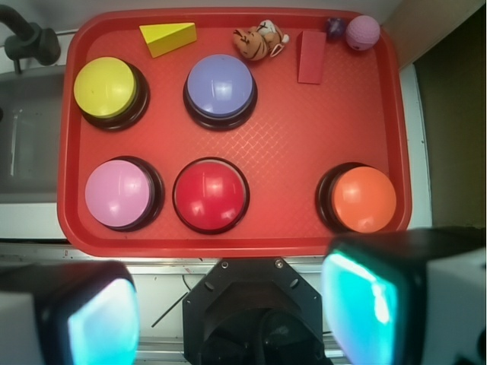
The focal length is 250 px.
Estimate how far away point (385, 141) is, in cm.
30.2
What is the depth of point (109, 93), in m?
0.271
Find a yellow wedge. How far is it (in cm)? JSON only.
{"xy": [168, 37], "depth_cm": 28.4}
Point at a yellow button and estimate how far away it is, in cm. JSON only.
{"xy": [109, 91], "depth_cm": 27.1}
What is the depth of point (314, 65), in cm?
29.9
